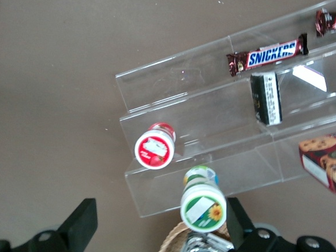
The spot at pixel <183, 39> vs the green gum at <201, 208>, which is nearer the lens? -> The green gum at <201, 208> is nearer.
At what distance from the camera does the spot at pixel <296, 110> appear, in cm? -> Roughly 42.8 cm from the viewpoint.
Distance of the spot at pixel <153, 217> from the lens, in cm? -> Maybe 52.8 cm.
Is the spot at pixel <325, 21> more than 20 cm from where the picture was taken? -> yes
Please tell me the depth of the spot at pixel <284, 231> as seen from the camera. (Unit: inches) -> I'd say 19.8 in.
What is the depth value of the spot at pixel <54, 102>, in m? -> The depth is 0.493 m.
